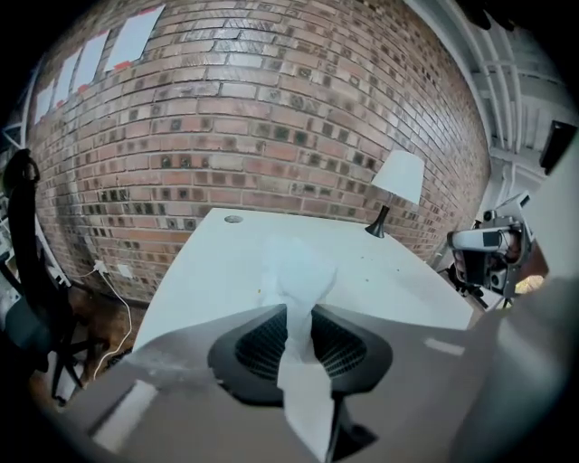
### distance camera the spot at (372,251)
16.4 inches

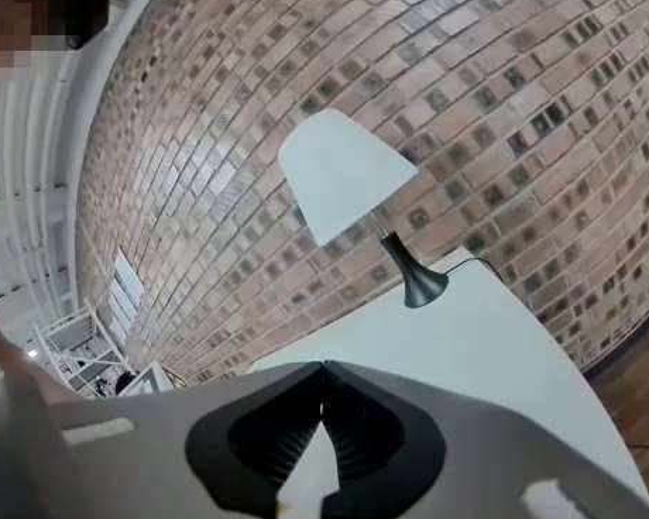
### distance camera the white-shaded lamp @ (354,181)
10.9 inches

